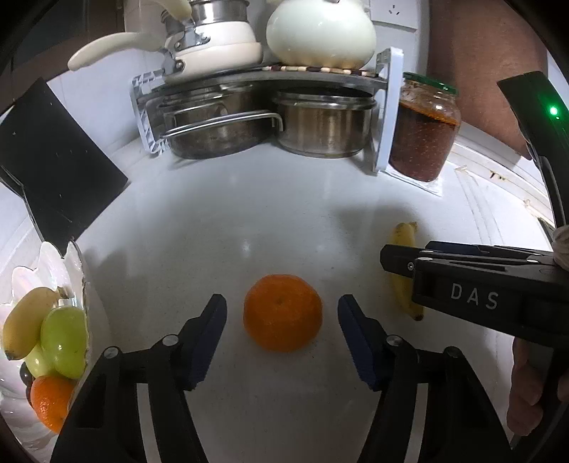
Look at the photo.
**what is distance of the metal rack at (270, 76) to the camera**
8.0 in

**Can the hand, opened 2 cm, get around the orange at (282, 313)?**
nope

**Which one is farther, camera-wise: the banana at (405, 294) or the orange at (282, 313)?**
the banana

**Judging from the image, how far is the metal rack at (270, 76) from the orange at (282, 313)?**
9.8 in

